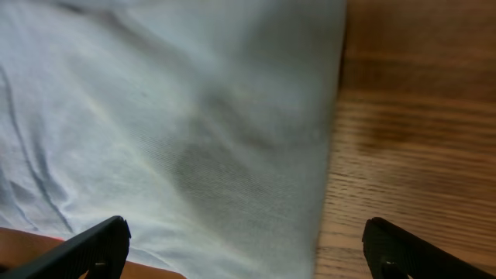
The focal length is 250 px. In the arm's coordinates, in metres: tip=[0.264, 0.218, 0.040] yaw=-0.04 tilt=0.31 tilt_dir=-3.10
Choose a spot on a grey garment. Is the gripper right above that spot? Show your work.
Grey garment: at (167, 94)
Where the gripper would land: (273, 164)
Error right in the image ≈ -0.059 m
Error up in the image ≈ 0.036 m
Image right, in the arm's axes = (cos(yaw), sin(yaw)) = (cos(-0.04), sin(-0.04)) = (0.999, -0.040)
Image up, in the arm's axes = (-sin(yaw), cos(yaw)) = (0.040, 0.999)
Move = error right × image right + error up × image up = -0.059 × (0.999, -0.040) + 0.036 × (0.040, 0.999) = (-0.058, 0.038) m
New position = tip + move = (0.264, 0.218) + (-0.058, 0.038) = (0.206, 0.256) m
Length of the move = √((-0.058)² + 0.038²) = 0.069 m
Lined up (within 0.02 m)? 0.069 ≥ 0.02, so no
